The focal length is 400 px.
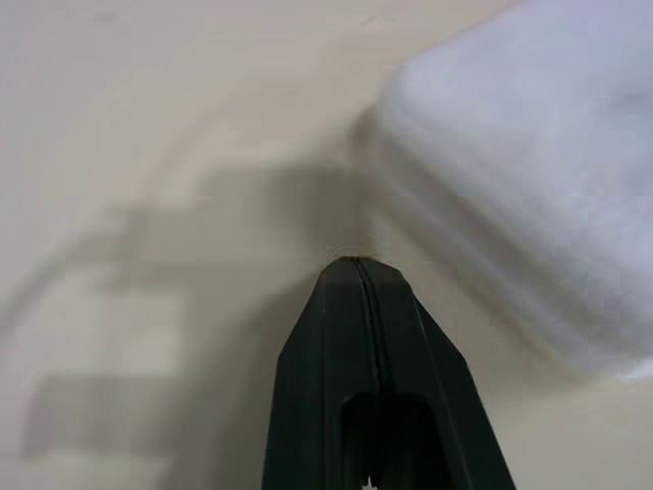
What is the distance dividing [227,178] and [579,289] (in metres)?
0.092

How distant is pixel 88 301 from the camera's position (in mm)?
101

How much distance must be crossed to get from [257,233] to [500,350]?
0.066 m

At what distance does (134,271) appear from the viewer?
105 millimetres

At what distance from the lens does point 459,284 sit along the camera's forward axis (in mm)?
97

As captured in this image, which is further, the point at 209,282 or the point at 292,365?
the point at 209,282

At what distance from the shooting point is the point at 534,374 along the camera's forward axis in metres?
0.087

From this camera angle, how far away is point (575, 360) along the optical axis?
8.4 centimetres

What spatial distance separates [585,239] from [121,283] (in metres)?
0.103

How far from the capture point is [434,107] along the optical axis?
0.082 meters

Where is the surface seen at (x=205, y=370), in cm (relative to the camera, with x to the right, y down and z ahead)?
(-2.8, 2.8, 9.1)

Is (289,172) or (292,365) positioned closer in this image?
(292,365)

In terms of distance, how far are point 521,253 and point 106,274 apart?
9.8 cm

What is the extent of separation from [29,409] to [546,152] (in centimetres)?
12.2

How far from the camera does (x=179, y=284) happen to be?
102 millimetres

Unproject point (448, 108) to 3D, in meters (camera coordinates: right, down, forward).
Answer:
(0.025, -0.028, 0.082)

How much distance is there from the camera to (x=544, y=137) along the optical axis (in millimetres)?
78

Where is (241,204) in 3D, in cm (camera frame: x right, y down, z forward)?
(-2.4, -1.2, 11.3)

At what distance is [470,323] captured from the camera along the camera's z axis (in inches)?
3.64

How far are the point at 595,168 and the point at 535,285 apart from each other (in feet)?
0.080

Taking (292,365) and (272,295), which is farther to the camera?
(272,295)
